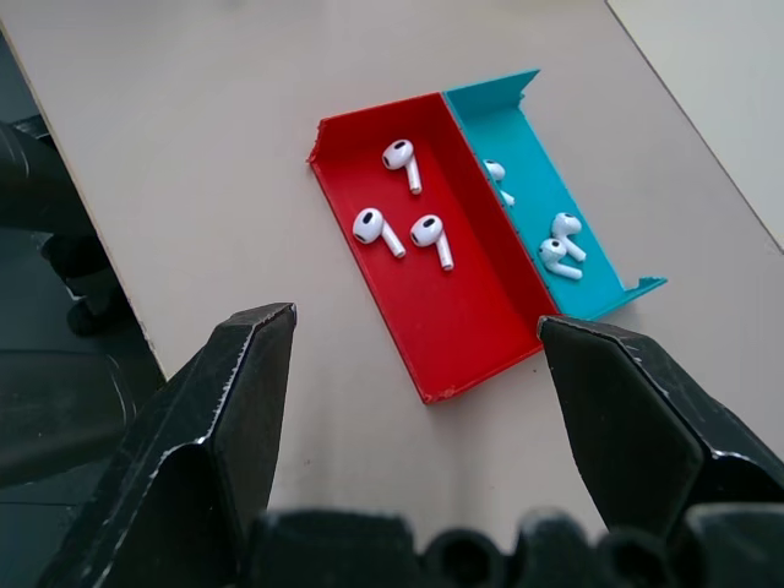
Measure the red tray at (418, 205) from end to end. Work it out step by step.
Real size ≈ 15.3 cm
Opposite edges: (372, 107), (498, 372)
Size in pixels = √((498 - 372)² + (372 - 107)²) = 293 px
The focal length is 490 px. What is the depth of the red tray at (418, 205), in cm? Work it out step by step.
Depth = focal length · real size / size in pixels = 490 · 15.3 / 293 = 25.6 cm
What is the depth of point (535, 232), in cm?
29.0
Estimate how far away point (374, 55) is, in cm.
30.4
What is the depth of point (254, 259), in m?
0.242
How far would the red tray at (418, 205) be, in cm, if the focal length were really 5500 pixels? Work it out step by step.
Depth = focal length · real size / size in pixels = 5500 · 15.3 / 293 = 287.2 cm
